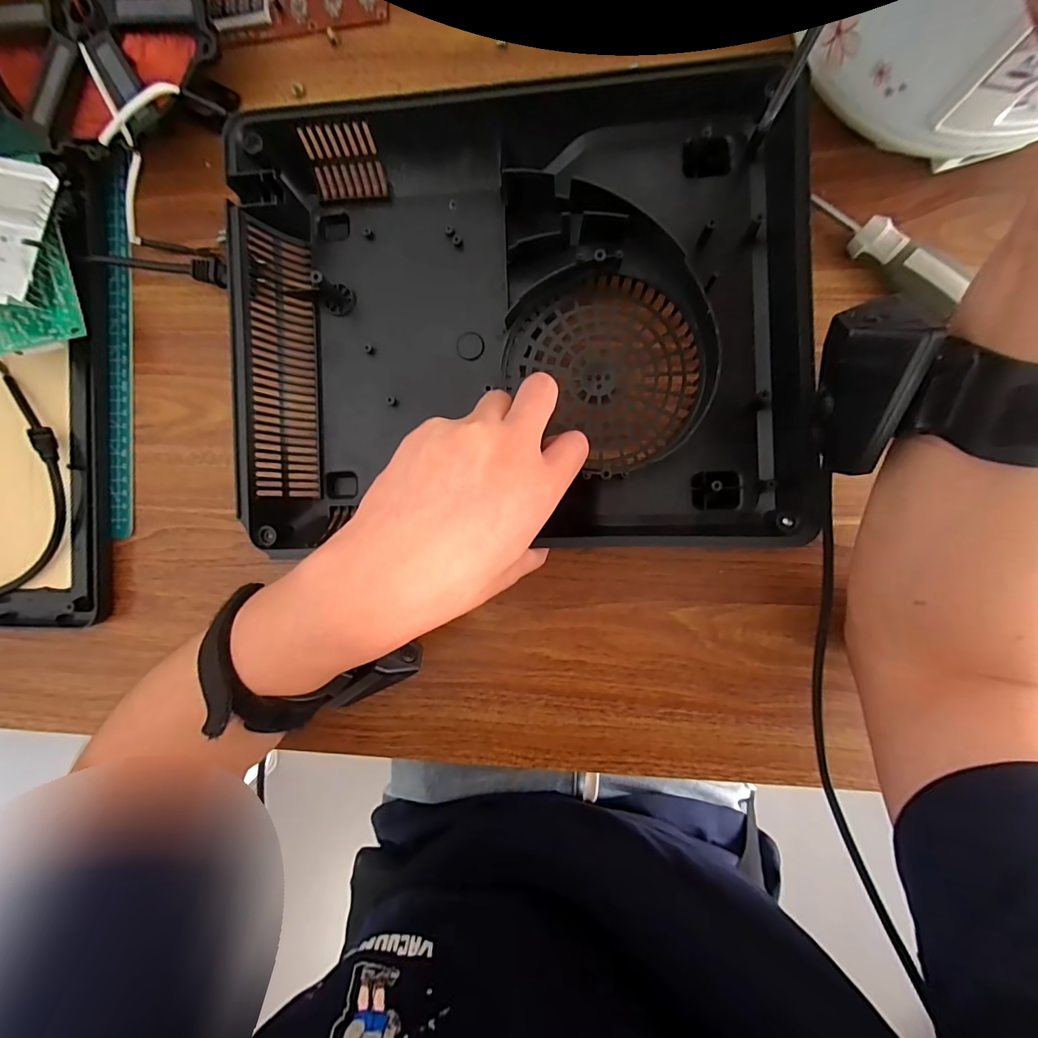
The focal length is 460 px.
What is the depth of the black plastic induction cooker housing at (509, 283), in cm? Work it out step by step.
Edges: (230, 301), (811, 301)
True size ≈ 36.7 cm
Apparent size = 811 − 230 = 581 px
Distance = focal length × true size / apparent size = 460 × 36.7 / 581 = 29.1 cm
